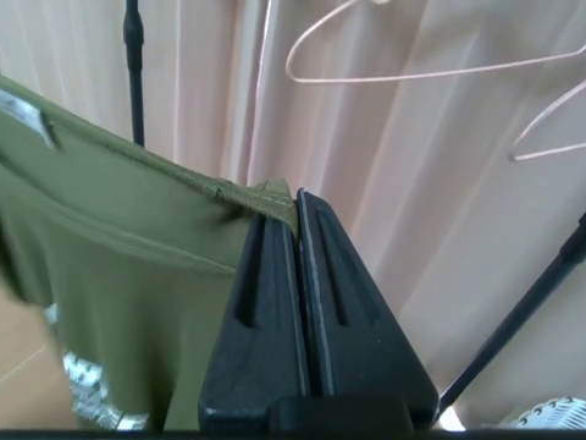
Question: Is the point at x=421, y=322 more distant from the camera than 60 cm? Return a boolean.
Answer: true

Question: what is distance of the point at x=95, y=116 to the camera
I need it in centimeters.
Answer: 112 cm

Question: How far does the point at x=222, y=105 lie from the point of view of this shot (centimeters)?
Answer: 89 cm

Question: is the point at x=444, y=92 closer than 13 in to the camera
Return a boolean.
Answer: false

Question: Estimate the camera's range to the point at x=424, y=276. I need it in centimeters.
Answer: 94 cm

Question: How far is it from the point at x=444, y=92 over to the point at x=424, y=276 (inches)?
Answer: 17 in

